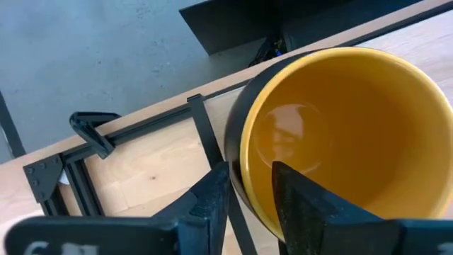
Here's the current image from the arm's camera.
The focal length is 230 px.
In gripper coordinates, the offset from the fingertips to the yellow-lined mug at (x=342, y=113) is 60 mm to the right, 17 mm up and 40 mm forward.
